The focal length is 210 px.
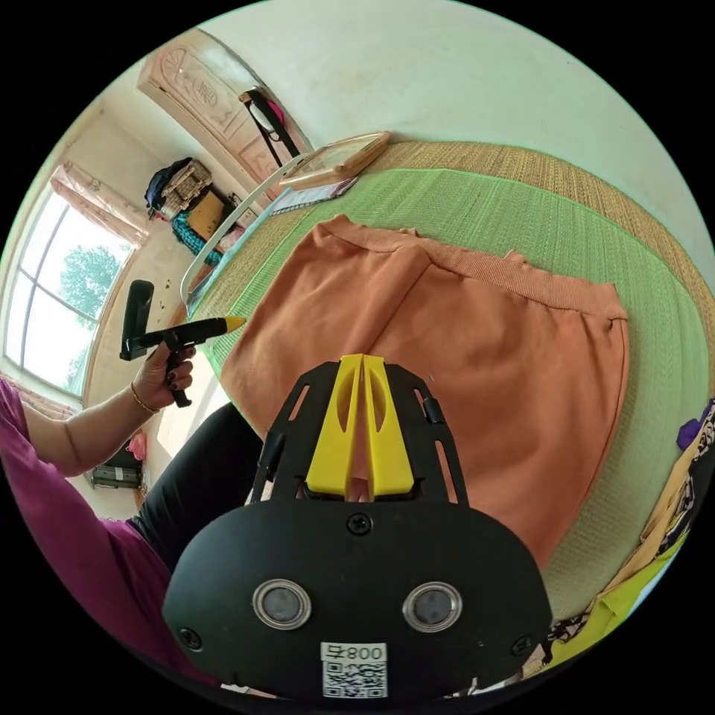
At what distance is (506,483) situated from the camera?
6.64 inches

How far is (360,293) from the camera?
316 mm

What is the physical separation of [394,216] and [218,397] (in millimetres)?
1623

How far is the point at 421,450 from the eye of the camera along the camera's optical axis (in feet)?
0.23

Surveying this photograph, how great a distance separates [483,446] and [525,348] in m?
0.13

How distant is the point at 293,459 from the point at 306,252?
41.5cm

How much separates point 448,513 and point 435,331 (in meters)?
0.23

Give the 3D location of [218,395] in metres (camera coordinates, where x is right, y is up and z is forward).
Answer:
(-1.085, -0.250, 1.374)

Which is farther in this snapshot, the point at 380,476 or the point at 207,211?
the point at 207,211

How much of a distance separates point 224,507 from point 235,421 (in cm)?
17.9

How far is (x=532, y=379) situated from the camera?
7.61 inches

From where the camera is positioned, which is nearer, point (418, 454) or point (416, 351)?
point (418, 454)

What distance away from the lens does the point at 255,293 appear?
1.671 feet

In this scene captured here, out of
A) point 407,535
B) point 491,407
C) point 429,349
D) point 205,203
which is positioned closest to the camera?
point 407,535

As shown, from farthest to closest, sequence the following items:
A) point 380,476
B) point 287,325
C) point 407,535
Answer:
1. point 287,325
2. point 380,476
3. point 407,535

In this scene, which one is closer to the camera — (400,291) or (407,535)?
(407,535)

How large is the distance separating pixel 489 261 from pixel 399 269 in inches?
5.50

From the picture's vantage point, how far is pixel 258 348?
359 mm

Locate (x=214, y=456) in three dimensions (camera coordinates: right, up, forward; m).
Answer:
(-0.288, -0.183, 0.327)

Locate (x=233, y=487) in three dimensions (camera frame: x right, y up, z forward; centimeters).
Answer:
(-25.2, -24.7, 32.6)

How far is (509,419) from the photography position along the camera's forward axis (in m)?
0.19

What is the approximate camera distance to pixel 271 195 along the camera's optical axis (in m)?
1.52

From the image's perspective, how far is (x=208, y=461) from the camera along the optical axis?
317 millimetres
